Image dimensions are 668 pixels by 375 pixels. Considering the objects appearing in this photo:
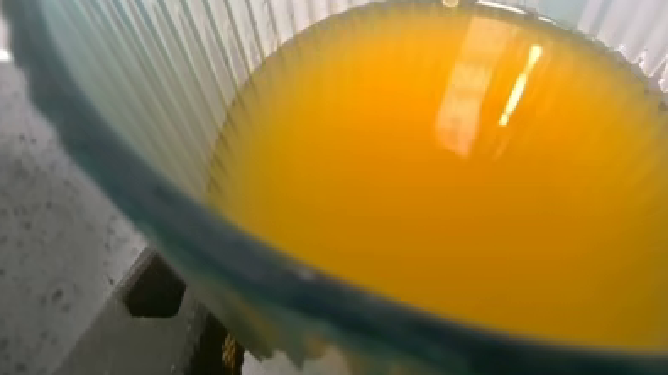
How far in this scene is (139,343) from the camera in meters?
0.078

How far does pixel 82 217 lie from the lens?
0.651 ft

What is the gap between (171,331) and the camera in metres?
0.080

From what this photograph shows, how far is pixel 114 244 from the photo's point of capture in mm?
192

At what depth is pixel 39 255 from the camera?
0.625 feet

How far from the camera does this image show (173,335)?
0.260 feet

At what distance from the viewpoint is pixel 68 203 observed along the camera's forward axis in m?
0.202

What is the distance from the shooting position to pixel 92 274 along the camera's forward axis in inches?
7.31

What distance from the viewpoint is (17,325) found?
0.177m
